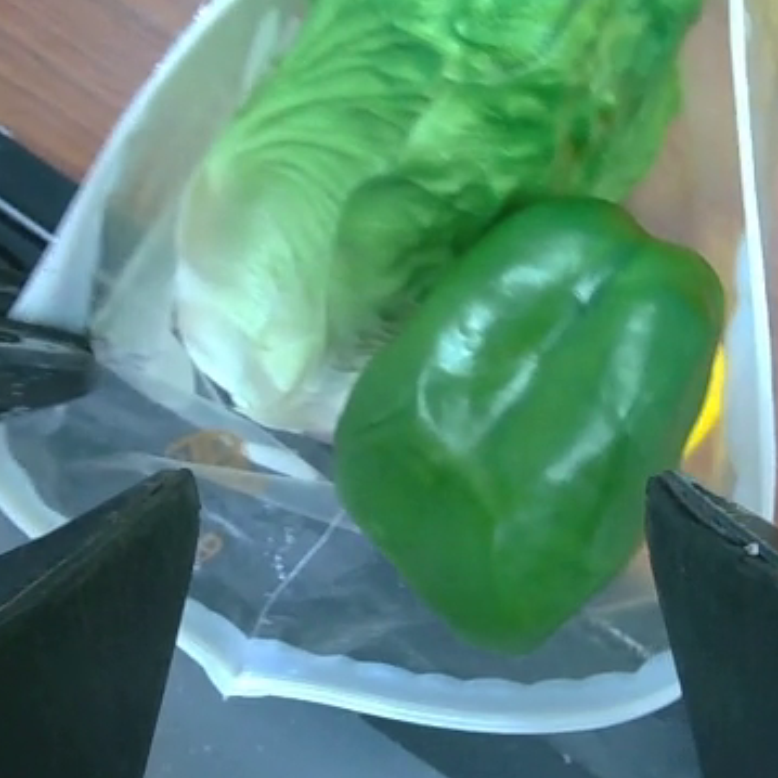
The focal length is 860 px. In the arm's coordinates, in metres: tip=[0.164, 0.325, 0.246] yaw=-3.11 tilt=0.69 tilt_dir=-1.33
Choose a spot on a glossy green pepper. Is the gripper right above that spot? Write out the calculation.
Glossy green pepper: pixel (506, 432)
Spot straight below the gripper: (437, 451)
Offset right in the picture ≈ 0.014 m
Offset up in the picture ≈ 0.006 m
Picture right, in the arm's axes = (cos(yaw), sin(yaw)) = (cos(-3.11), sin(-3.11)) = (-1.000, -0.032)
Picture up, in the arm's axes = (-sin(yaw), cos(yaw)) = (0.032, -1.000)
Move = offset right * picture right + offset up * picture up = 0.014 * (-1.000, -0.032) + 0.006 * (0.032, -1.000) = (-0.014, -0.006) m
New position = tip + move = (0.164, 0.325) + (-0.014, -0.006) = (0.150, 0.319) m
Length of the move = sqrt((-0.014)^2 + (-0.006)^2) = 0.015 m
Lined up (within 0.02 m)? 0.015 < 0.02, so yes
